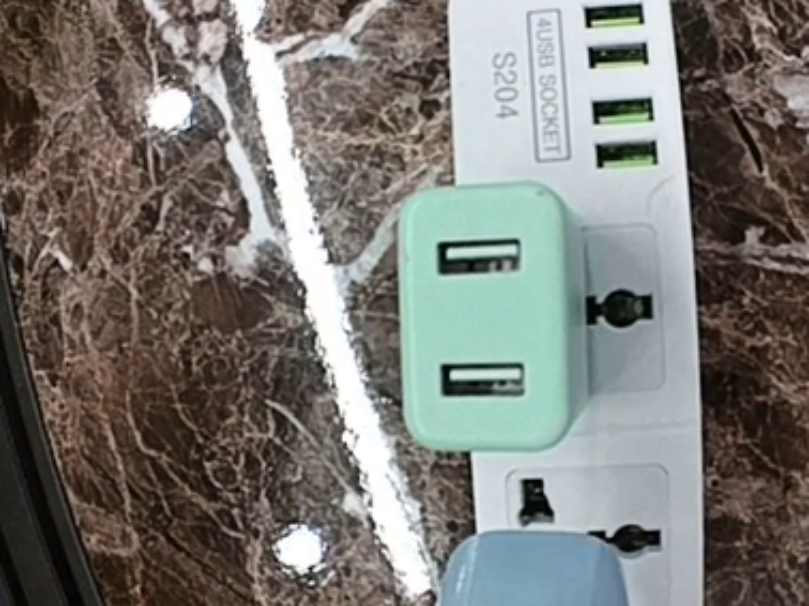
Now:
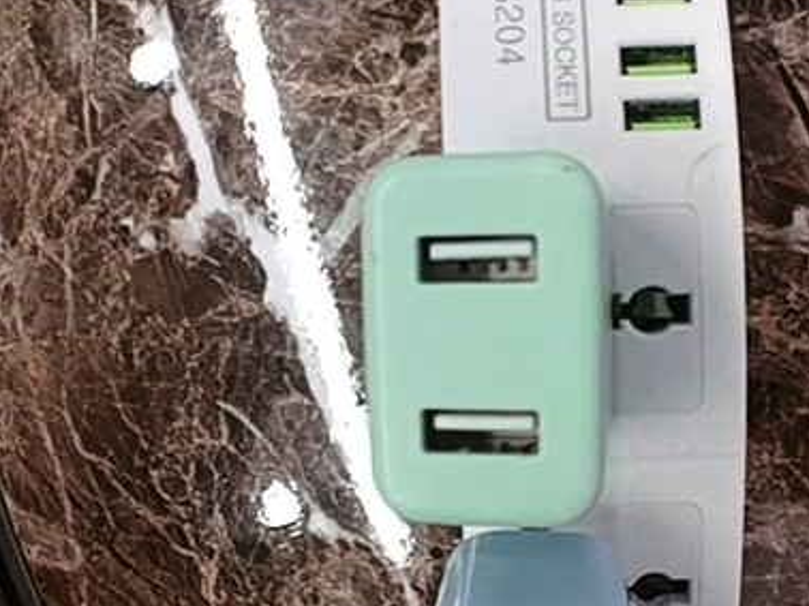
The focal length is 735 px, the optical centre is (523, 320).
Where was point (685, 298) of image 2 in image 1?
[648, 298]
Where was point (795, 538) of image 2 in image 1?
[758, 509]
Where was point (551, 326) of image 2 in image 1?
[531, 302]
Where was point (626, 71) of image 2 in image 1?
[598, 121]
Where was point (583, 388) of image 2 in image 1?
[554, 345]
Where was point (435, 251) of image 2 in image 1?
[450, 253]
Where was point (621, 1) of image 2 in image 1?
[593, 64]
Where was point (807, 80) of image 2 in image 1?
[755, 121]
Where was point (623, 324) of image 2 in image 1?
[598, 320]
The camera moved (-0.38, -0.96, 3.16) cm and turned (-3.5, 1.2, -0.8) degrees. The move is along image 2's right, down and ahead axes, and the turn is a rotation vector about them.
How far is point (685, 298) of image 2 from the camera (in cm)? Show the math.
In image 1: (648, 298)
Lens distortion: small
Corrected for the turn = (648, 298) rotated by (3.5, -1.2, 0.8) degrees = (633, 255)
Disparity in x = 633 − 685 = -52 px
Pixels from centre = 633 − 523 = 110 px
Depth = (focal length × move right − pixels from centre × move ahead) ÷ disparity = (735 × (-0.38) − 110 × 3.16) ÷ (-52) = (-279.3 − 347.6) ÷ (-52) = -626.9 ÷ (-52) = 12.1 cm
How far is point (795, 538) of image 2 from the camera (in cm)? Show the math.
In image 1: (758, 509)
Lens distortion: too large to triangulate
Depth ≈ 14.8 cm
